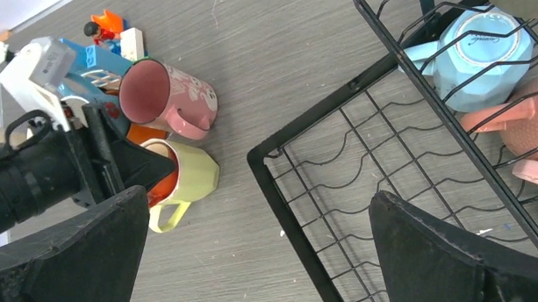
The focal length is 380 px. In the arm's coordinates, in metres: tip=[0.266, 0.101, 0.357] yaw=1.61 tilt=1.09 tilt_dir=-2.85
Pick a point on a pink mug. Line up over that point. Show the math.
Pink mug: at (168, 100)
Going straight down, the gripper lands at: (386, 207)
Offset right in the image ≈ -0.234 m
Offset up in the image ≈ 0.130 m
Image right, in the arm's axes = (cos(yaw), sin(yaw)) = (cos(1.61), sin(1.61)) = (-0.039, 0.999)
Image up, in the arm's axes = (-sin(yaw), cos(yaw)) = (-0.999, -0.039)
Move = offset right × image right + offset up × image up = -0.234 × (-0.039, 0.999) + 0.130 × (-0.999, -0.039) = (-0.121, -0.239) m
New position = tip + move = (0.266, 0.101) + (-0.121, -0.239) = (0.145, -0.138) m
Length of the move = √((-0.121)² + (-0.239)²) = 0.268 m
Lined up already (within 0.02 m)? 0.268 ≥ 0.02, so no
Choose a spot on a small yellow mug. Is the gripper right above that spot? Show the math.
Small yellow mug: at (197, 183)
Going straight down, the gripper lands at: (386, 207)
Offset right in the image ≈ -0.228 m
Offset up in the image ≈ 0.032 m
Image right, in the arm's axes = (cos(yaw), sin(yaw)) = (cos(1.61), sin(1.61)) = (-0.039, 0.999)
Image up, in the arm's axes = (-sin(yaw), cos(yaw)) = (-0.999, -0.039)
Move = offset right × image right + offset up × image up = -0.228 × (-0.039, 0.999) + 0.032 × (-0.999, -0.039) = (-0.023, -0.229) m
New position = tip + move = (0.266, 0.101) + (-0.023, -0.229) = (0.243, -0.128) m
Length of the move = √((-0.023)² + (-0.229)²) = 0.230 m
Lined up (within 0.02 m)? 0.230 ≥ 0.02, so no
